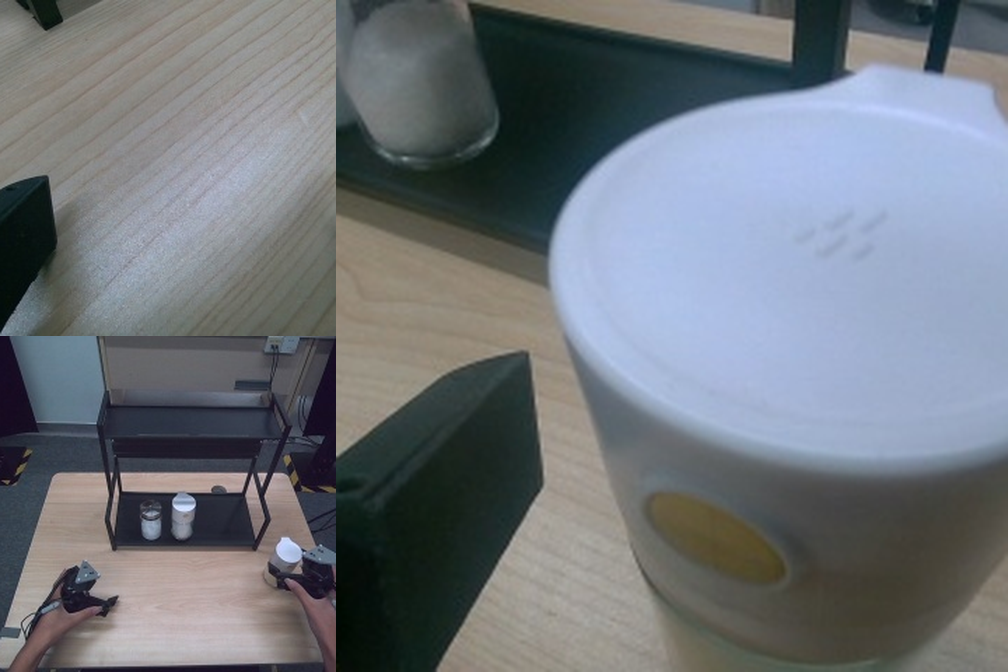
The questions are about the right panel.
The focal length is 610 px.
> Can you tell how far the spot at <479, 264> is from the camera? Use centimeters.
Around 29.9 cm.
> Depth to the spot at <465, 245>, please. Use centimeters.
Roughly 30.8 cm.
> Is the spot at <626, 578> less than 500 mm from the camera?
yes
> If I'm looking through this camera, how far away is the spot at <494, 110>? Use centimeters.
It's roughly 34.0 cm from the lens.
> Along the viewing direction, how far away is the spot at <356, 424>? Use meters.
Roughly 0.242 m from the viewpoint.
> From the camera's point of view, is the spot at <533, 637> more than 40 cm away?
no
